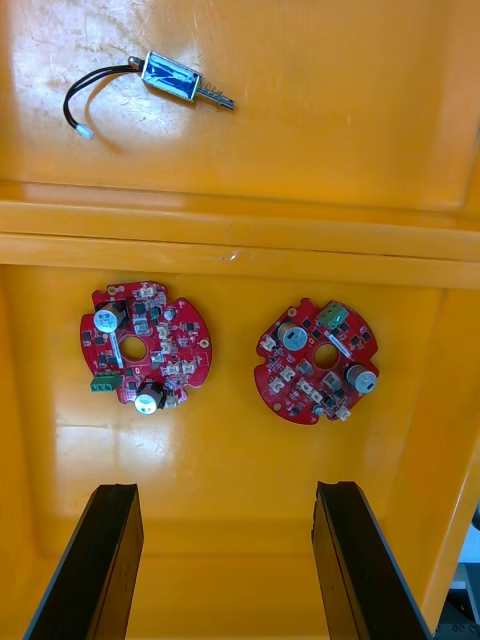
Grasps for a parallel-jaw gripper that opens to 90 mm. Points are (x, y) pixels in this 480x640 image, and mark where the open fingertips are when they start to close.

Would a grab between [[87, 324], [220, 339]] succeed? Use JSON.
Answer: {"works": true}

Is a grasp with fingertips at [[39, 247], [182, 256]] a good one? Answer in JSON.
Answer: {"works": false, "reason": "misses"}

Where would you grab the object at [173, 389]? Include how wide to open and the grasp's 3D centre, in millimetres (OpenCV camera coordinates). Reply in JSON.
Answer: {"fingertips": [[107, 398], [222, 353]], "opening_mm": 90, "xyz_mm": [-47, 47, 278]}

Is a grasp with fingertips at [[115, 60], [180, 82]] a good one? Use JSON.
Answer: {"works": false, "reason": "finger_hits_object"}

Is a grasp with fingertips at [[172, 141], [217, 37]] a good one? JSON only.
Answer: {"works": true}

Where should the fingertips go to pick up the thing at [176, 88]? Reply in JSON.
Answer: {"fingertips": [[180, 122], [202, 54]]}

